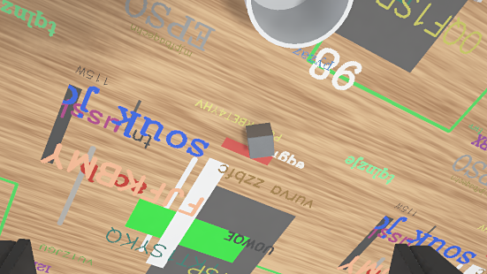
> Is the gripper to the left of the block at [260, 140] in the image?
Yes.
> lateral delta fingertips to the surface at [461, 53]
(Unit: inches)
Right 8.6 inches.
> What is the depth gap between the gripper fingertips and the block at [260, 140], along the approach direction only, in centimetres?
32.7 centimetres.
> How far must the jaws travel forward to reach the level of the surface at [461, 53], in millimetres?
347 millimetres.
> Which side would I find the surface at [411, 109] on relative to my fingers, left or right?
Right.
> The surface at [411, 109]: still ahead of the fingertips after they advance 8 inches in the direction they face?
Yes.
